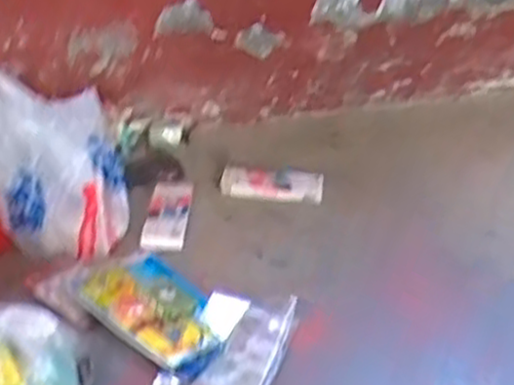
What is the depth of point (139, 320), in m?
1.237
